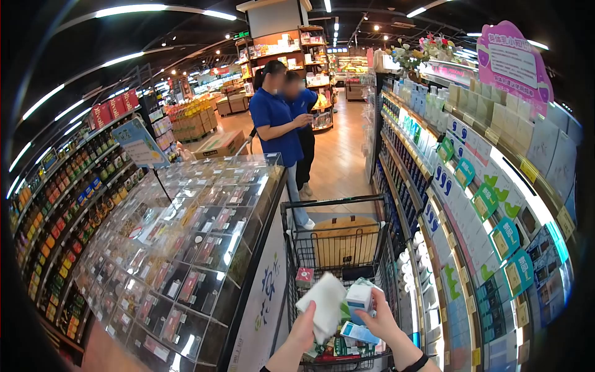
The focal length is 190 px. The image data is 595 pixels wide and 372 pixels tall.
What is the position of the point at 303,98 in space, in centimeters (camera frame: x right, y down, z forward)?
(4.2, -92.5, 179.2)

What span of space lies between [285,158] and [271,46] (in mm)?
3975

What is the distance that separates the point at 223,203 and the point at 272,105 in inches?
31.53

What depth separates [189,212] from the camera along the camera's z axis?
107.1cm

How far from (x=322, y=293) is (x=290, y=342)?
0.478 feet

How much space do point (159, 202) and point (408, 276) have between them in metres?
2.00

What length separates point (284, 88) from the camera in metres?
1.57

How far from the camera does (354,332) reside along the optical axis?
1.633ft

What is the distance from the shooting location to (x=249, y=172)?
4.385 feet

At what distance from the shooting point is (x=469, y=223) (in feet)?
1.60

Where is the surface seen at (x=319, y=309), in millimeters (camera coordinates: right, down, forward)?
(47, 283, 382)

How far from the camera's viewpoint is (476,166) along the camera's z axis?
0.45 metres

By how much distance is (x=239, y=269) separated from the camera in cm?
79.5

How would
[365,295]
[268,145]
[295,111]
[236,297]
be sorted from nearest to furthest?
1. [365,295]
2. [236,297]
3. [268,145]
4. [295,111]

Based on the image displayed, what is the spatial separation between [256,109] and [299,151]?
1.850 ft

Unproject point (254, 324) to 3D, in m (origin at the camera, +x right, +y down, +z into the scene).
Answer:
(-0.257, 0.788, 0.883)

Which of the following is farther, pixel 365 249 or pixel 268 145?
pixel 268 145

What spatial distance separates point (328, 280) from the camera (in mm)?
436

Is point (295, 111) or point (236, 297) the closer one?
point (236, 297)

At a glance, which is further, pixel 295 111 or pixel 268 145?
pixel 295 111

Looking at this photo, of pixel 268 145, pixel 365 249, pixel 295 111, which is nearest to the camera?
pixel 365 249

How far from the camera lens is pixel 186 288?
62.3cm

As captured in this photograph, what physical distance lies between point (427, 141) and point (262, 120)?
113.2 cm
